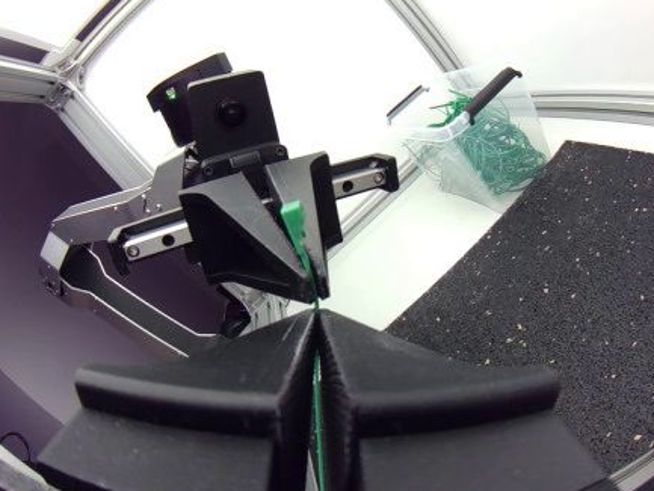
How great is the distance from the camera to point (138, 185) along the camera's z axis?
68.2 centimetres

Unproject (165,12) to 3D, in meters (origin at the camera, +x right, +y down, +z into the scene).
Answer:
(-0.369, -0.526, 0.587)

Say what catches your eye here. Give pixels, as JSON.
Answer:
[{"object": "transparent bin", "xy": [479, 130]}, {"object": "strip", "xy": [316, 410]}]

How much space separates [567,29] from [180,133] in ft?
1.950

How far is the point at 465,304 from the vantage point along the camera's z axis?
39.7 cm

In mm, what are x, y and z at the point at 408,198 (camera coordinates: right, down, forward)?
(180, -102, 738)

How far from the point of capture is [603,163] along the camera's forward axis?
34.9 centimetres

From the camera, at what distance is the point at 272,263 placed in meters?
0.114

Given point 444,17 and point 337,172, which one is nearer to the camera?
point 337,172

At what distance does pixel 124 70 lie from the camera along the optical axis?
614mm

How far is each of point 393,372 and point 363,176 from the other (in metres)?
0.149

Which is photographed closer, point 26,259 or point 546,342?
point 546,342

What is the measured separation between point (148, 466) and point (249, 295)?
2.547ft

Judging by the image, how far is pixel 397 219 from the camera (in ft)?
2.315

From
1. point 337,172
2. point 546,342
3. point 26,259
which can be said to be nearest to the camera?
point 337,172

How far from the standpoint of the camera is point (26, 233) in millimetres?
1296

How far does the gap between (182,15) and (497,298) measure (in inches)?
32.23

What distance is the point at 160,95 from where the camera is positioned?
0.209m
